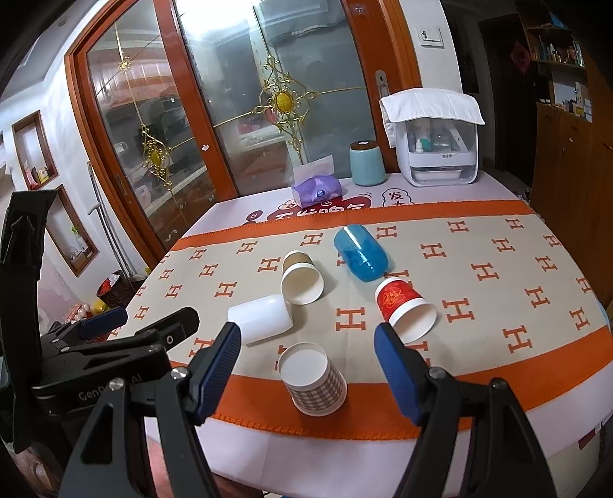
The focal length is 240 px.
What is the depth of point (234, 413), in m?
0.27
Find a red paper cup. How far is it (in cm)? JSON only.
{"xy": [407, 312], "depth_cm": 25.8}
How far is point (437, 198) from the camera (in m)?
0.56
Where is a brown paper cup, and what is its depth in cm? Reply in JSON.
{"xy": [316, 386], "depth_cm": 20.9}
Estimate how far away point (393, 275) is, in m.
0.40
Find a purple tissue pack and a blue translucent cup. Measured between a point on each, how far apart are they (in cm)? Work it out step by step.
Purple tissue pack: at (318, 189), depth ≈ 66.5 cm
Blue translucent cup: at (356, 246), depth ≈ 40.2 cm
Difference in the image plane ≈ 19.6 cm
Depth difference = 66.5 − 40.2 = 26.3 cm
Distance = √(difference in the image plane² + depth difference²) = √(19.6² + 26.3²) = 32.8 cm
